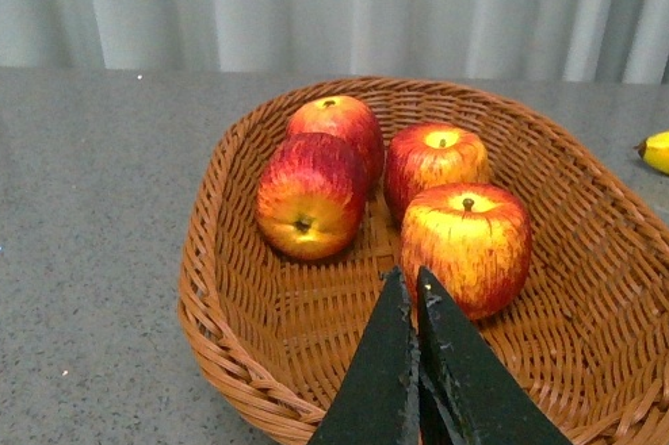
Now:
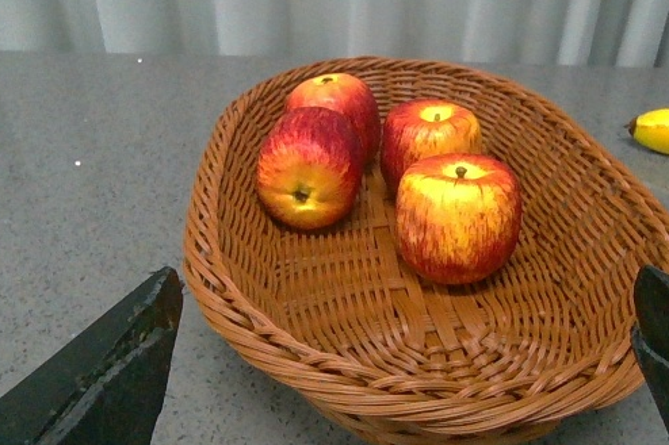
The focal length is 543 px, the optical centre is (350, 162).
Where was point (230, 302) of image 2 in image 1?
[227, 350]
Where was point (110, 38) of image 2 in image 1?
[109, 54]
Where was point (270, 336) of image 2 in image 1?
[268, 390]
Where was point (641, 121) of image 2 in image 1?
[651, 142]
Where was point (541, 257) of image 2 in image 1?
[550, 290]
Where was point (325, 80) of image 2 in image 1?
[327, 103]
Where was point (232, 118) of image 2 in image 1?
[231, 143]
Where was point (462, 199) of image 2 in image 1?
[470, 234]
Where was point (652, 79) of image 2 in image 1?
[660, 96]
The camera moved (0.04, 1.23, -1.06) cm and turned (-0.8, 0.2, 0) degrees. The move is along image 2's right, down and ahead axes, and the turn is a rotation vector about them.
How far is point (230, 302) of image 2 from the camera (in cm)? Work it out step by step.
Same point in image 1: (227, 350)
Lens distortion: small
With the camera's turn undone = (227, 350) rotated by (0.8, -0.2, 0) degrees = (226, 342)
Disparity in y = 342 - 302 = 40 px
Pixels from centre = 342 - 162 = 180 px
Depth = (focal length × move down - pixels from centre × move ahead) / disparity = (543 × 1.23 - 180 × (-1.06)) / 40 = (667.89 - (-190.8)) / 40 = 858.69 / 40 = 21.5 cm
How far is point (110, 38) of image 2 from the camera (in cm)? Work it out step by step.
Same point in image 1: (109, 54)
Lens distortion: small
With the camera's turn undone = (109, 54) rotated by (0.8, -0.2, 0) degrees = (106, 46)
Disparity in y = 46 - 38 = 8 px, too small to triangulate
Depth by eye ≈ 65.6 cm
